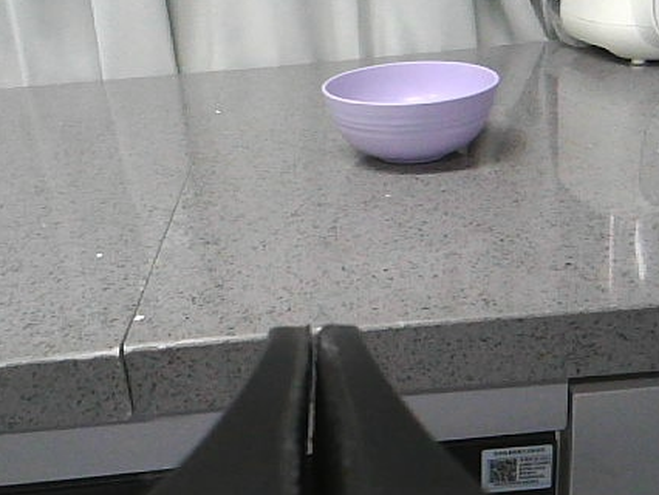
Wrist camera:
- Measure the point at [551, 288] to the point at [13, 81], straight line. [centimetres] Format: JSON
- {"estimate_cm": 80.6}
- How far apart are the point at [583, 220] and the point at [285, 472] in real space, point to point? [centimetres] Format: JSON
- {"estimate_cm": 43.1}
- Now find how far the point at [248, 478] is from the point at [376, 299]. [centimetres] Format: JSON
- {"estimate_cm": 33.2}
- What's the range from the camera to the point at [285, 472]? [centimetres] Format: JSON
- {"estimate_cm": 8.0}
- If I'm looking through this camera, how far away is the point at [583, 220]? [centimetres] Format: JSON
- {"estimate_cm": 47.9}
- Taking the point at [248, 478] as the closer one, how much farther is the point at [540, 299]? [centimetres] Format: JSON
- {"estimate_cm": 32.0}
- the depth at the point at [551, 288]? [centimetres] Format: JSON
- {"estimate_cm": 40.7}
